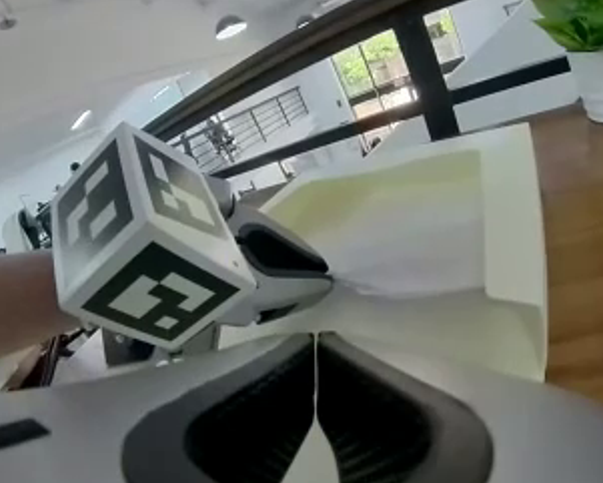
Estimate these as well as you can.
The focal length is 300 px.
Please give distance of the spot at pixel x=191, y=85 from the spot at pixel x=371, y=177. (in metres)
6.45
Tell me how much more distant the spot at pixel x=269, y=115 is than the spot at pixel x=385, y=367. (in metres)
5.74
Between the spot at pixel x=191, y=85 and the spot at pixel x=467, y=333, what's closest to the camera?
spot at pixel x=467, y=333
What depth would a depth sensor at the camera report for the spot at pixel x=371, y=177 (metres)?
0.37
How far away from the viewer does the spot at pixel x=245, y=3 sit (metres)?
4.58
